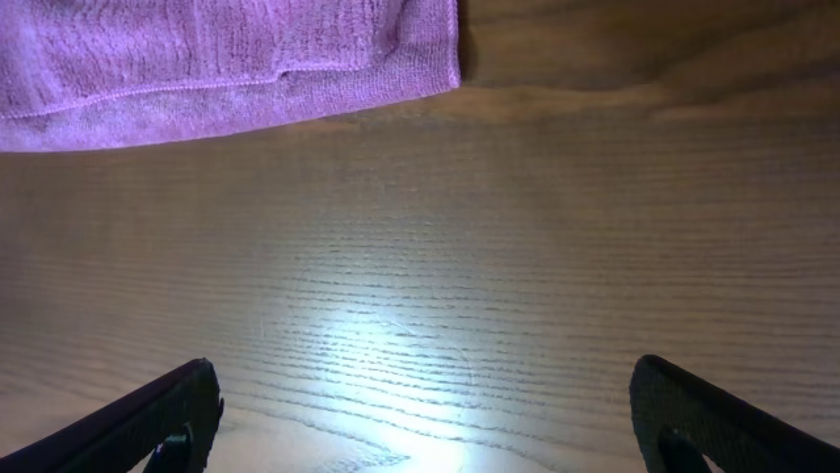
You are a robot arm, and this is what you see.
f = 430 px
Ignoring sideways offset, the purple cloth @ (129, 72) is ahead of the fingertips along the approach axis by 17.5 centimetres.
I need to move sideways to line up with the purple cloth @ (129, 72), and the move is 15.9 centimetres left.
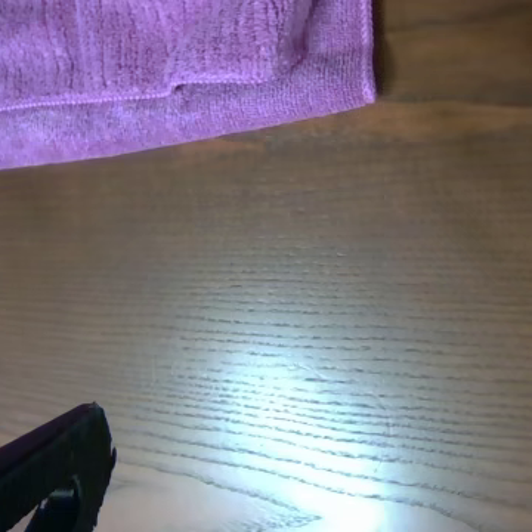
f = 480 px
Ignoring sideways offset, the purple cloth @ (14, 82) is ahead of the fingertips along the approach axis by 17.4 centimetres.
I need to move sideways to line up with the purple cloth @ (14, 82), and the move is 15.6 centimetres left.
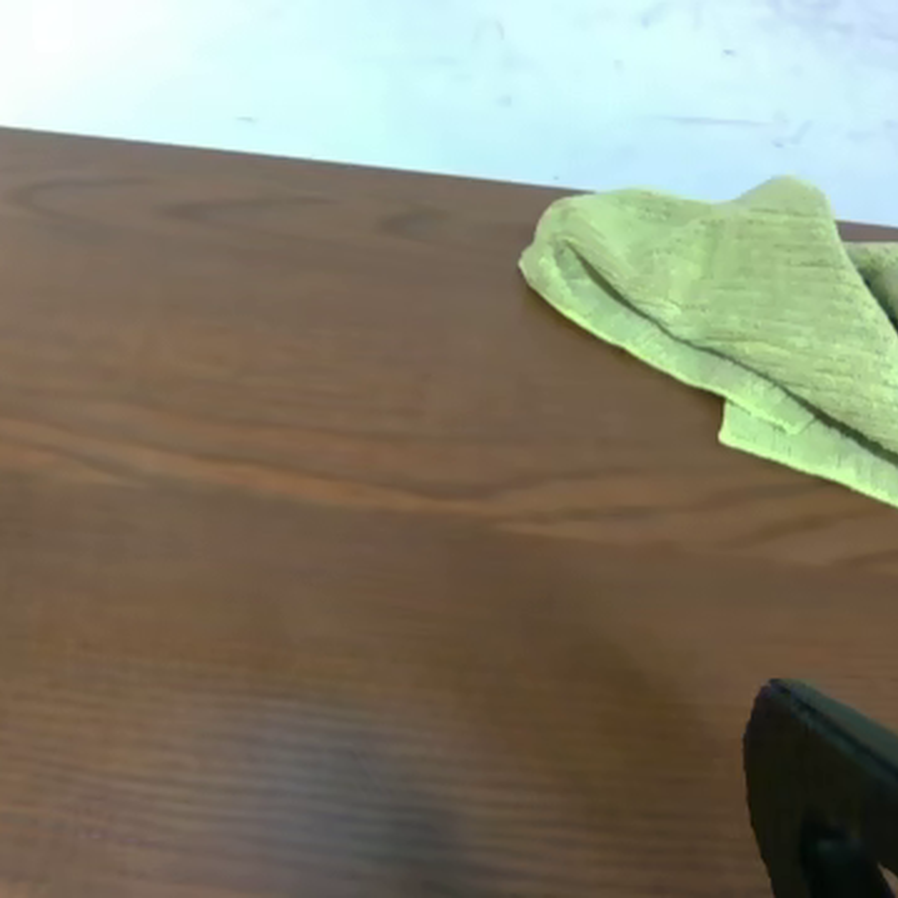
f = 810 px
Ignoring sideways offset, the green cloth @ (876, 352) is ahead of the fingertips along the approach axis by 27.9 centimetres.
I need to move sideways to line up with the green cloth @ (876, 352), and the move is 24.0 centimetres right.
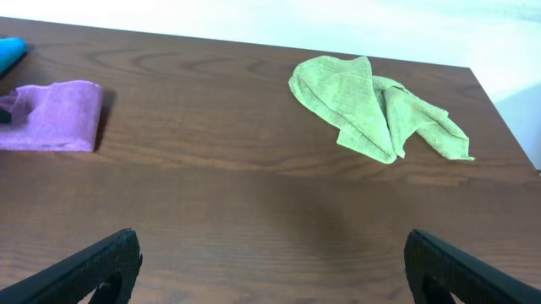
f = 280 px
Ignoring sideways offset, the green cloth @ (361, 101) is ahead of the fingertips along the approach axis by 41.3 centimetres.
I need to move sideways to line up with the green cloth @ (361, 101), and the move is 16.5 centimetres right.
